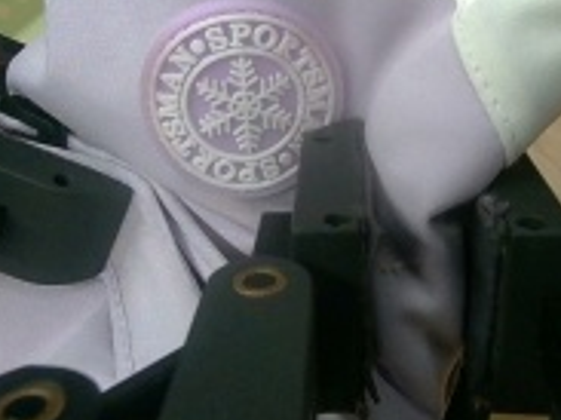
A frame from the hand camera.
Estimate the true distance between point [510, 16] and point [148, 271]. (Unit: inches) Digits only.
2.5
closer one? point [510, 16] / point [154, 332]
point [510, 16]
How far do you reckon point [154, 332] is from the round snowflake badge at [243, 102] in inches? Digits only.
1.5
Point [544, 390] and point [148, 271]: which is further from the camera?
point [148, 271]
